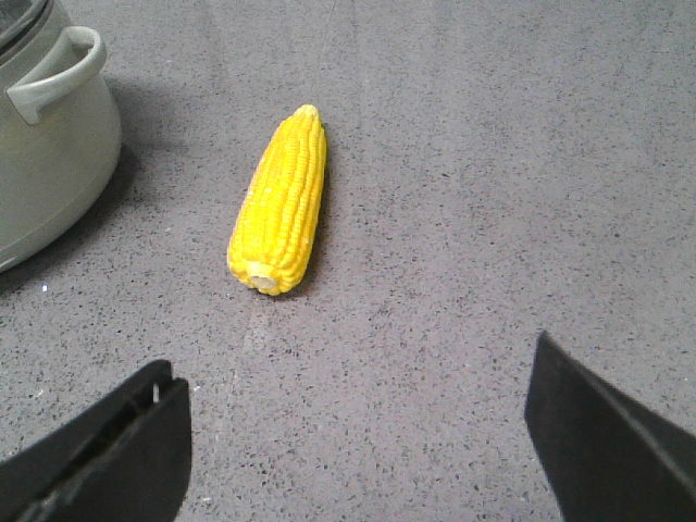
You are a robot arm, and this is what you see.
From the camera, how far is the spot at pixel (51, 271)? approx. 38 centimetres
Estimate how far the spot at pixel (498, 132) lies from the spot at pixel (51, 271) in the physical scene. approx. 36 centimetres
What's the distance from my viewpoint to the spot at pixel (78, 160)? approx. 36 centimetres
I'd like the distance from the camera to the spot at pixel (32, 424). approx. 30 centimetres
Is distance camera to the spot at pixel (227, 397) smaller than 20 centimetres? no
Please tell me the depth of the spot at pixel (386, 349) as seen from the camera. approx. 32 centimetres
